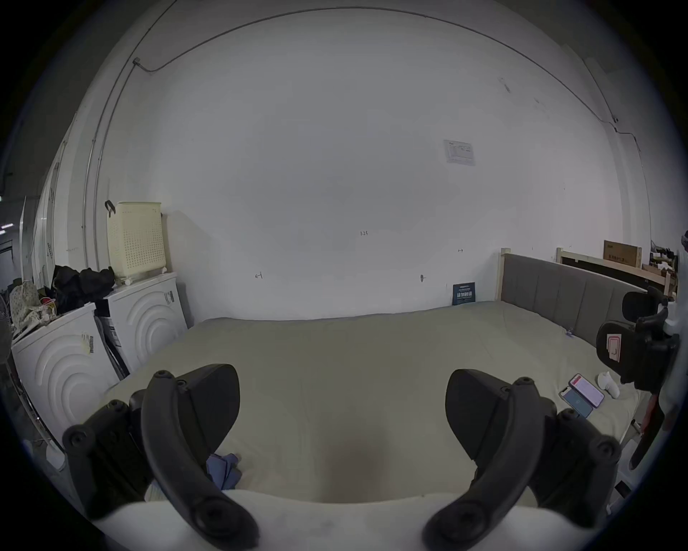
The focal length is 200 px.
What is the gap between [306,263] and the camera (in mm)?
1134

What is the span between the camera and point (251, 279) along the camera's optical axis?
1.152 metres

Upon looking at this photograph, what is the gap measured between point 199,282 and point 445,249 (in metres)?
1.604

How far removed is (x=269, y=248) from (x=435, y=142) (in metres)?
1.198

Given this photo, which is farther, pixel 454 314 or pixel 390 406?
pixel 454 314

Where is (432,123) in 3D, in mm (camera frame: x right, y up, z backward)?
(552, 964, -965)

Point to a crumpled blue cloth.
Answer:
(223, 471)

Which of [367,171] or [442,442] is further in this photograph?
[367,171]

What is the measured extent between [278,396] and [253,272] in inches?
31.81

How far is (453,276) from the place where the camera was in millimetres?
1163

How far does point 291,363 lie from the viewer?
2.314 feet

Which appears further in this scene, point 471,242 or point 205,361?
point 471,242

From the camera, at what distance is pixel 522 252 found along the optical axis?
3.728 feet

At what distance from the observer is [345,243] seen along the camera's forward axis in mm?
1115

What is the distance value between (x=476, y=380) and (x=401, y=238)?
1.112 m

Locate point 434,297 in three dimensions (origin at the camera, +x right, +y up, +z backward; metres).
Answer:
(0.558, -0.134, -1.187)

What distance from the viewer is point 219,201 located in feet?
3.439

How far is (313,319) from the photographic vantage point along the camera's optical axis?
3.914 ft
